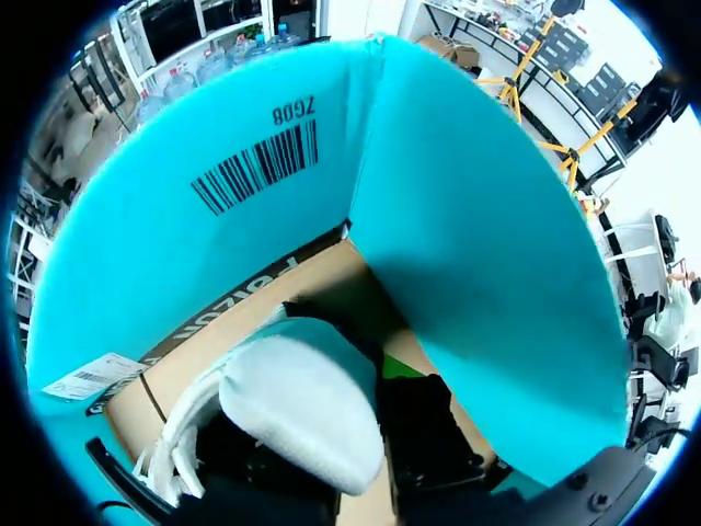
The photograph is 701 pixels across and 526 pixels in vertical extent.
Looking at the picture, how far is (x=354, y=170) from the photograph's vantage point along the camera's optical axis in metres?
0.096

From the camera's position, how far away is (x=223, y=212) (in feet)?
0.222

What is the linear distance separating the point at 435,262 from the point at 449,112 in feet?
0.197

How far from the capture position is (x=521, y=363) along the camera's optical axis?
7.0cm

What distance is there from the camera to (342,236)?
0.170m

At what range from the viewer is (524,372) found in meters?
0.071

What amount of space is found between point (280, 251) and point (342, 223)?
0.043 metres

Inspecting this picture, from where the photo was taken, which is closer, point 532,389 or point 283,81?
point 283,81

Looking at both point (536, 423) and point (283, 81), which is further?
point (536, 423)

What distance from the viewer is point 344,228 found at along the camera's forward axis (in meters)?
0.157

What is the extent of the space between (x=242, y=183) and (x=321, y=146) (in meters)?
0.029

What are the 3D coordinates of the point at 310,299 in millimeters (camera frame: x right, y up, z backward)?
(-42, -22, -167)

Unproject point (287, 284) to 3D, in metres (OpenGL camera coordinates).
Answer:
(-0.060, -0.011, -0.167)

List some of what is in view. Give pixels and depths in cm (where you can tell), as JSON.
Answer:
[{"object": "teal shoebox", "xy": [472, 219], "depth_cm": 6.2}, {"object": "padded heel collar", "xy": [301, 412]}]

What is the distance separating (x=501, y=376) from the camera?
0.289 ft

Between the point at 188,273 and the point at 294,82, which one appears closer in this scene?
the point at 294,82

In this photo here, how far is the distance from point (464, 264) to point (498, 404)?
9.7 cm

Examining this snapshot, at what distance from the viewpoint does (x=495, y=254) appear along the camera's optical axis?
6.1cm
